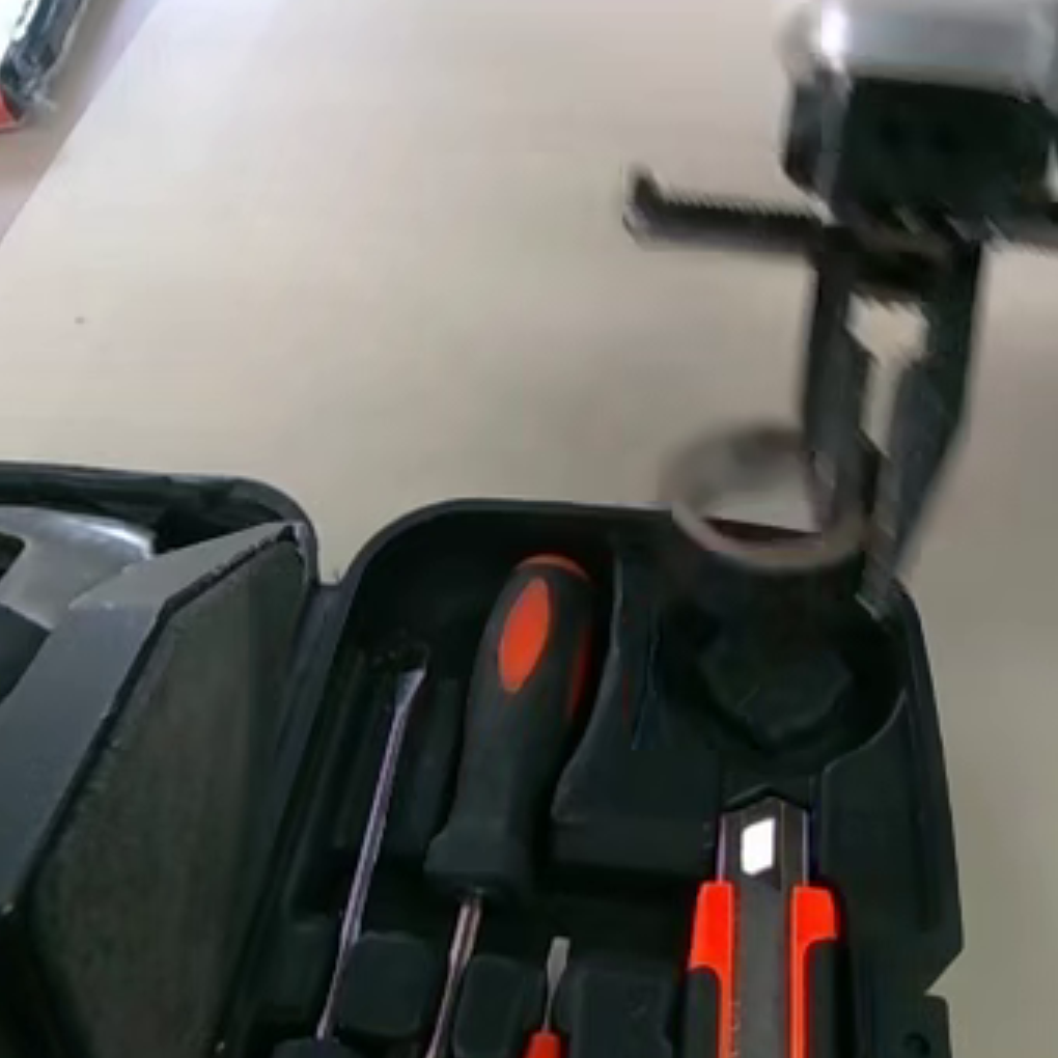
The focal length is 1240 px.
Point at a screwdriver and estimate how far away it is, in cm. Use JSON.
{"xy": [530, 679], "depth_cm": 27.4}
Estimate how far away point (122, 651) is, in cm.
7.4
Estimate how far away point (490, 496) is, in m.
0.316
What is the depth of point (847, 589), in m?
0.279
